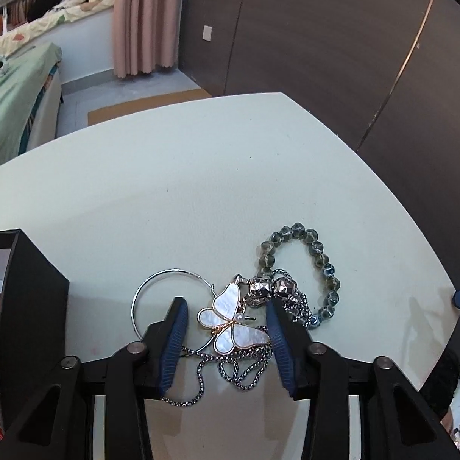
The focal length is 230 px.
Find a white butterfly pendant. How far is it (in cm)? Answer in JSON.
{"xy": [224, 317], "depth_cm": 12.2}
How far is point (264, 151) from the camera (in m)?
0.20
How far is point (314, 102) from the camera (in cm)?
59.5
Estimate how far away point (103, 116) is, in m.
0.94
